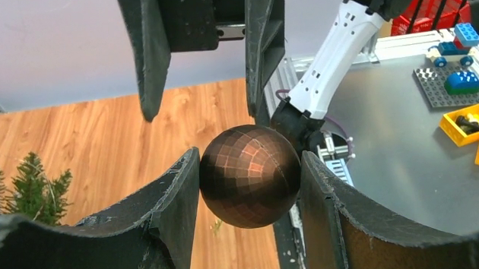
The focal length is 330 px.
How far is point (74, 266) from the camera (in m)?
0.045
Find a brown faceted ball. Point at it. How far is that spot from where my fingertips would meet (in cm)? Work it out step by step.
Where the fingertips would meet: pixel (250, 157), depth ≈ 14.9 cm
Brown faceted ball: pixel (251, 169), depth ≈ 13.3 cm
Ahead = object depth - fingertip depth = 13.3 - 14.9 = -1.6 cm
Right of the fingertips ≈ 0.0 cm
Down from the fingertips ≈ 0.3 cm
Total distance = sqrt(ahead^2 + right^2 + down^2) = sqrt((-1.6)^2 + 0.0^2 + 0.3^2) = 1.6 cm
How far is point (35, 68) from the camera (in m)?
0.809
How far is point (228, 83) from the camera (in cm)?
84.8
